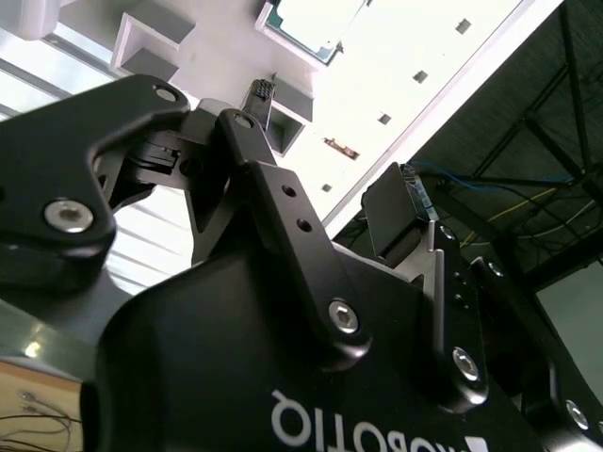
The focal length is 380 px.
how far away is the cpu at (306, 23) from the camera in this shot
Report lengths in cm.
22.9cm
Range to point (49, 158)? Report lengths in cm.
6.8cm
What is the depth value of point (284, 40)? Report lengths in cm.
23.9cm
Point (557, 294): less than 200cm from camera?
yep
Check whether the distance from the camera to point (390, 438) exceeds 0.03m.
yep
